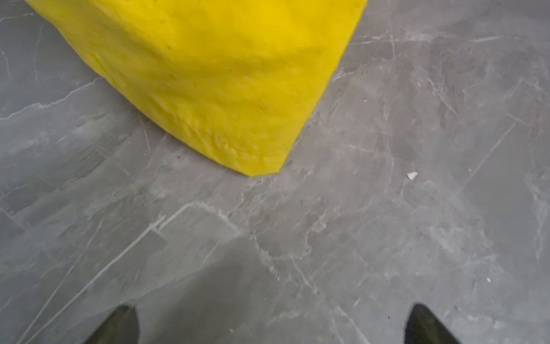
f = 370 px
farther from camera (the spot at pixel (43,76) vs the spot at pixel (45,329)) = the spot at pixel (43,76)
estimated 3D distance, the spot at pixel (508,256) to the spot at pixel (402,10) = 171 millimetres
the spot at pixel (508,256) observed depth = 208 millimetres
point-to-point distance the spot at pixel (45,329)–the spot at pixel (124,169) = 82 millimetres
